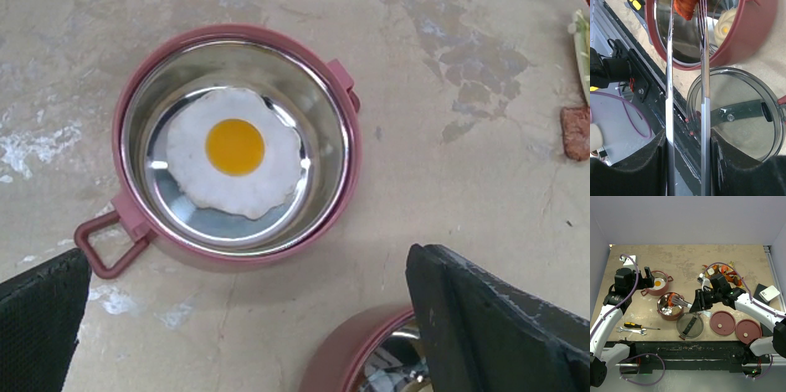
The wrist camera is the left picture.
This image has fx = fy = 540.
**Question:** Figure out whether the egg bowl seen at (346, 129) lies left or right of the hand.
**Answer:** Right

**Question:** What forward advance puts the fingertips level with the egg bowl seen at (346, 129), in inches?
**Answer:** Roughly 6.2 inches

